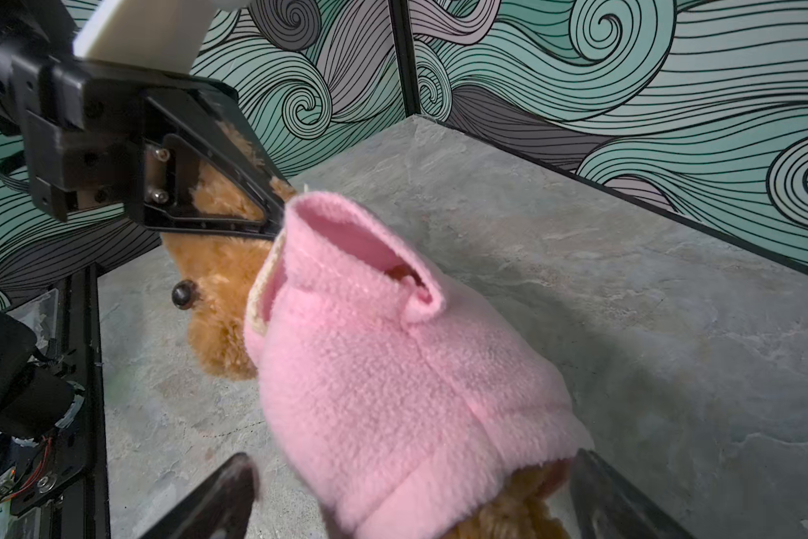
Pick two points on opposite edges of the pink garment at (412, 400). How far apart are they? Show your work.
Real size ≈ 8.9 cm
Edge pixels: (286, 213), (482, 504)
Size in pixels = sqrt((482 - 286)^2 + (504 - 213)^2) = 351 px
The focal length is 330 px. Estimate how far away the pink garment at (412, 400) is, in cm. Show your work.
Depth = focal length * real size / size in pixels = 330 * 8.9 / 351 = 8.4 cm
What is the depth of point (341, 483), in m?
0.082
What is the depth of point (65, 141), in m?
0.135
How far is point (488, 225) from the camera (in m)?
0.506
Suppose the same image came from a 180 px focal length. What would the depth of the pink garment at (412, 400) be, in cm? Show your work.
Depth = focal length * real size / size in pixels = 180 * 8.9 / 351 = 4.6 cm
